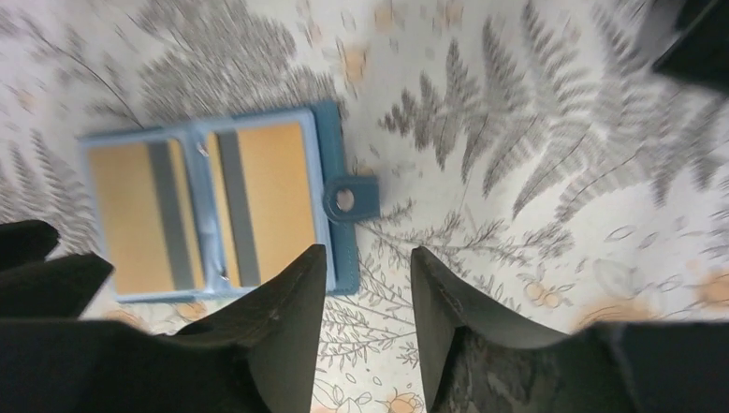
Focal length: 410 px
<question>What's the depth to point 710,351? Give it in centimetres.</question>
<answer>3.2 cm.</answer>
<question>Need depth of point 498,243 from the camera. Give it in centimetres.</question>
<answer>20.5 cm.</answer>
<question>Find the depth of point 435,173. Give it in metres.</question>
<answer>0.205 m.</answer>
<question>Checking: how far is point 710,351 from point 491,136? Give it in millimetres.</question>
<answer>175 mm.</answer>
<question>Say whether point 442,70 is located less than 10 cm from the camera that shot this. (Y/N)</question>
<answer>N.</answer>
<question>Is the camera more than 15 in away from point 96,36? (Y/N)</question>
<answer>N.</answer>
